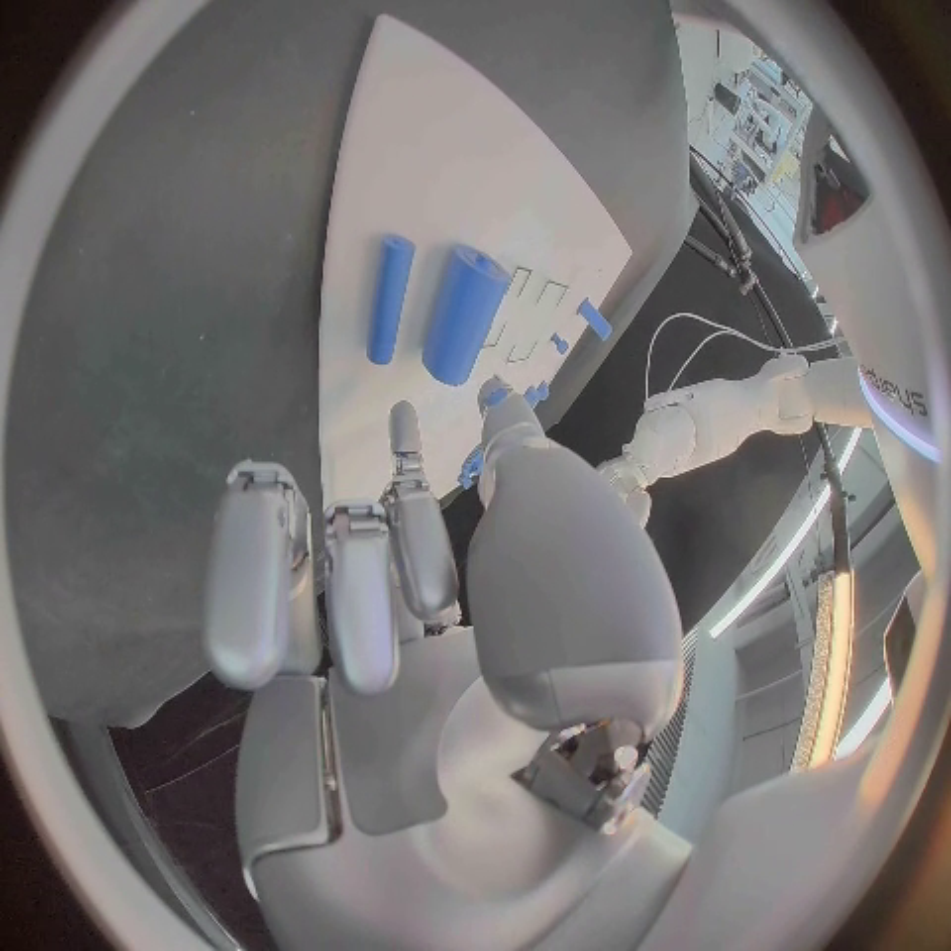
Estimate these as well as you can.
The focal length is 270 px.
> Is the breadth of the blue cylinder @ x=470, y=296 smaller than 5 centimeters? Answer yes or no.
Yes
